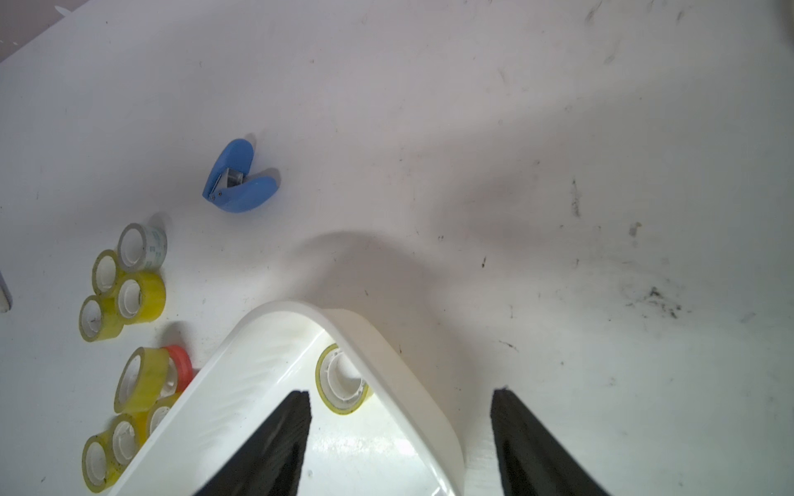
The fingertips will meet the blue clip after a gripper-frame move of 139 millimeters left, 20 millimeters up and 163 millimeters forward.
